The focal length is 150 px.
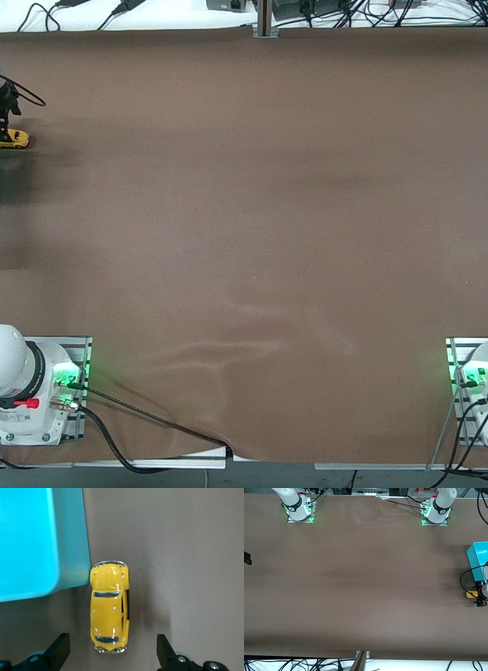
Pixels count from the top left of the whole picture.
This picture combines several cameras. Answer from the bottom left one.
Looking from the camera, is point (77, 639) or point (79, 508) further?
point (77, 639)

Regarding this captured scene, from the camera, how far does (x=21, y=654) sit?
208mm

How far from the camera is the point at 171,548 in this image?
0.629 ft

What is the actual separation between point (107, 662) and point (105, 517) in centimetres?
19.6

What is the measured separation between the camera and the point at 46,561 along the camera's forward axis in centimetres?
20.5

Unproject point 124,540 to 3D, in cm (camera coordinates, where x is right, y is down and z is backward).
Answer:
(0.2, -5.4, -19.7)

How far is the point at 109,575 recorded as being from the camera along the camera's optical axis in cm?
16.9

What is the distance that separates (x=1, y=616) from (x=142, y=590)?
0.206m

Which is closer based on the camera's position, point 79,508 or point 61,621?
point 79,508

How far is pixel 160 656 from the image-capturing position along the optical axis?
13.1 cm

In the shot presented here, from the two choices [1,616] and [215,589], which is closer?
[215,589]

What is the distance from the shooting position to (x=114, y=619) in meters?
0.163

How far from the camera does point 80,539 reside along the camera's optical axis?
16.3 cm

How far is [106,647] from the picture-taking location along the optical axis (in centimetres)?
17.2

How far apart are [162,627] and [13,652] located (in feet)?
0.700

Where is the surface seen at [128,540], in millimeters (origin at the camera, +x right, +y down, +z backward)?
(7, -54, -197)

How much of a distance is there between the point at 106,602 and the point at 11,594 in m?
0.085
